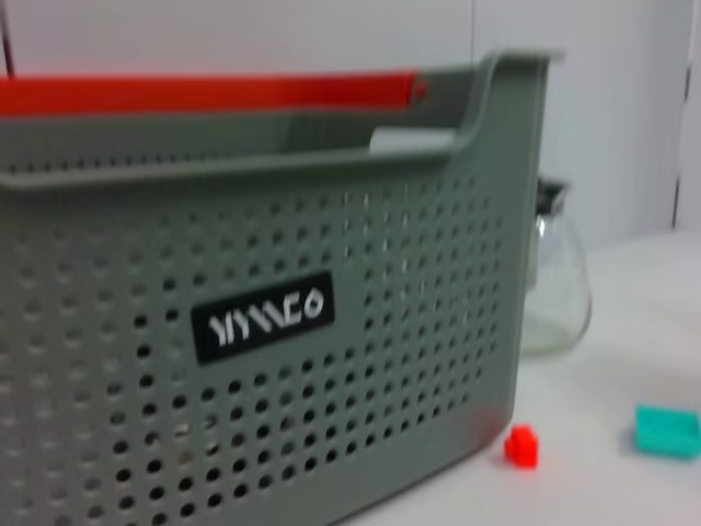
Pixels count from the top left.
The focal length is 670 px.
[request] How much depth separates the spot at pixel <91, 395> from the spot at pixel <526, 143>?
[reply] 4.1 inches
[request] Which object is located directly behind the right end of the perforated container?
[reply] A clear glass vessel with a dark top is behind the right end of the container.
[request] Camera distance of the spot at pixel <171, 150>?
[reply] 18.2 inches
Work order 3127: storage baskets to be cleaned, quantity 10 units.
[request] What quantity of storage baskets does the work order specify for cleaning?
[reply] 10 units
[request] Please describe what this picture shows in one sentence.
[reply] The picture shows a grey-green perforated basket with a red handle and a black label on a white surface, with a clear glass vessel, a small red object and a small teal object nearby.
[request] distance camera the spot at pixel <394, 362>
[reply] 11.3 inches
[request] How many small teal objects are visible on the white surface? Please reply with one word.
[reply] One
